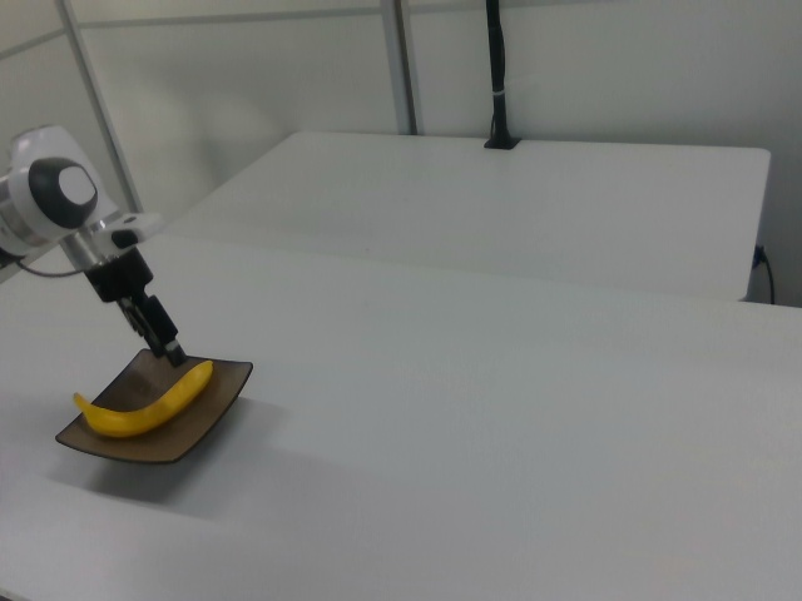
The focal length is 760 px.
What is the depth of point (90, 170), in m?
0.98
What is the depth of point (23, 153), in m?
0.90
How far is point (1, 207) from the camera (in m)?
0.86
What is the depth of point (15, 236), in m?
0.87
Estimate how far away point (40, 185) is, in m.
0.86
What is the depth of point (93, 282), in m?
1.00
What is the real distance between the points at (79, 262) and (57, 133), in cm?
16.3
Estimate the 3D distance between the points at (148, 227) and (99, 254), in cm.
7.2
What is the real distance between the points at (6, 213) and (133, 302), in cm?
20.1
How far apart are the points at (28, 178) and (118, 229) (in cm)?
13.2
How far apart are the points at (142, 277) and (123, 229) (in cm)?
7.8
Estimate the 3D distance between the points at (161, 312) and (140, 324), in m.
0.04
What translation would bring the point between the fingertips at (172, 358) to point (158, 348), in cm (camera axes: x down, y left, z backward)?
-1.2, 3.0, -3.2
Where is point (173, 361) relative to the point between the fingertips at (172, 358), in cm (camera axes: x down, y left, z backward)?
0.0, -1.6, 4.8
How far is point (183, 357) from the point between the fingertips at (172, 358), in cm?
5.6
